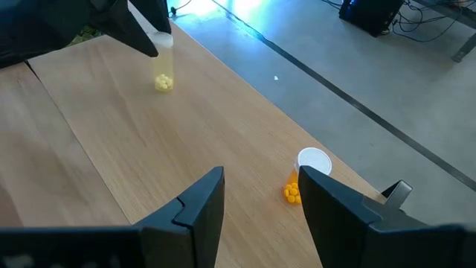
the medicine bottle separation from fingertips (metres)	0.206
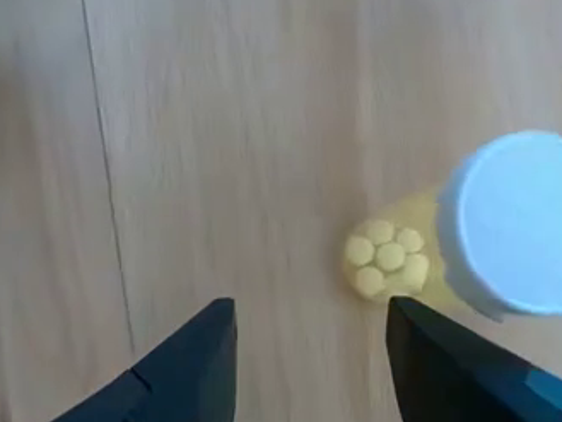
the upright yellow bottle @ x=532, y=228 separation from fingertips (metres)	0.045
